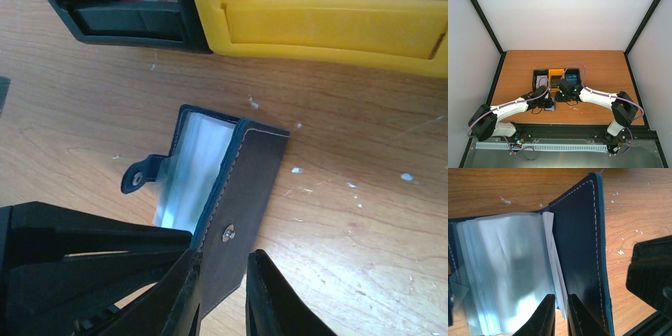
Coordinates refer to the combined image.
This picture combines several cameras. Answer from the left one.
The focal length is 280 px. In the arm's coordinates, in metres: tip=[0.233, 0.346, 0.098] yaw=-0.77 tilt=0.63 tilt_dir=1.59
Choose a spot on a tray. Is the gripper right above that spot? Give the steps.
Tray: at (315, 32)
Spot straight below the gripper: (292, 211)
Error right in the image ~ 0.021 m
Error up in the image ~ 0.090 m
Image right, in the arm's axes = (cos(yaw), sin(yaw)) = (cos(-0.77), sin(-0.77)) = (0.718, -0.696)
Image up, in the arm's axes = (-sin(yaw), cos(yaw)) = (0.696, 0.718)
Move = error right * image right + error up * image up = 0.021 * (0.718, -0.696) + 0.090 * (0.696, 0.718) = (0.078, 0.050) m
Target = tip + move = (0.233, 0.346) + (0.078, 0.050) = (0.311, 0.396) m
Distance to move = sqrt(0.078**2 + 0.050**2) = 0.093 m
Lined up (within 0.02 m)? 0.093 >= 0.02, so no
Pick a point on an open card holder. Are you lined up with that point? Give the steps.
Open card holder: at (241, 168)
Spot straight below the gripper: (292, 211)
Error right in the image ~ -0.011 m
Error up in the image ~ 0.030 m
Image right, in the arm's axes = (cos(yaw), sin(yaw)) = (cos(-0.77), sin(-0.77)) = (0.718, -0.696)
Image up, in the arm's axes = (-sin(yaw), cos(yaw)) = (0.696, 0.718)
Move = error right * image right + error up * image up = -0.011 * (0.718, -0.696) + 0.030 * (0.696, 0.718) = (0.013, 0.029) m
Target = tip + move = (0.233, 0.346) + (0.013, 0.029) = (0.246, 0.375) m
Distance to move = sqrt(0.013**2 + 0.029**2) = 0.032 m
Lined up (within 0.02 m)? 0.032 >= 0.02, so no
